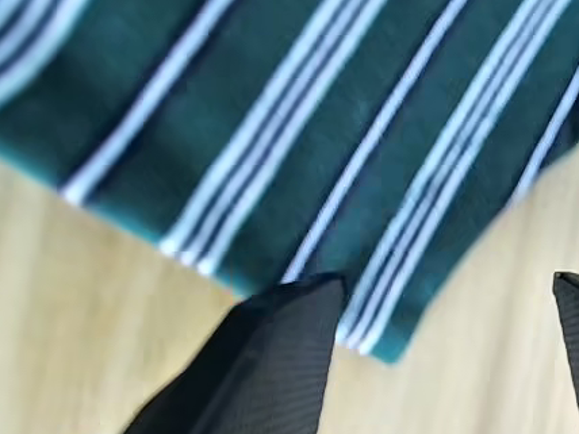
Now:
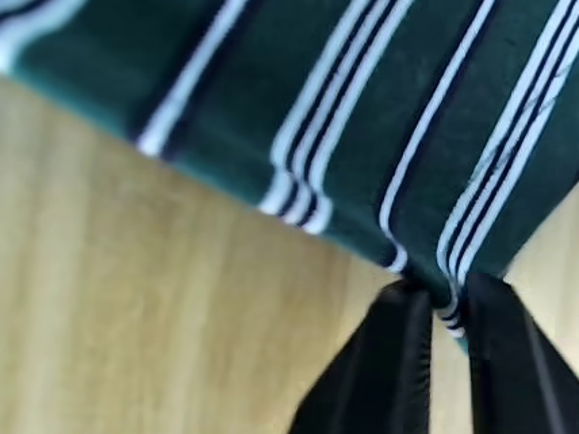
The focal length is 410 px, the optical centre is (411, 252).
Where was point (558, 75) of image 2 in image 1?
[487, 117]
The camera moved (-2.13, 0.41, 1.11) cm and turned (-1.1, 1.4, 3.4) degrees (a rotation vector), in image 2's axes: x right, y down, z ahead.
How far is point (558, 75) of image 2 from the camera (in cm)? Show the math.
Same point in image 1: (487, 117)
Lens distortion: small
Without the rotation = (487, 117) rotated by (1.1, -1.4, -3.4) degrees = (469, 105)
Shift in x = 469 − 558 = -89 px
Pixels from centre = 469 − 411 = 58 px
Depth = (focal length × move right − pixels from centre × move ahead) ÷ shift = (410 × (-2.13) − 58 × 1.11) ÷ (-89) = (-873.3 − 64.38) ÷ (-89) = -937.68 ÷ (-89) = 10.5 cm
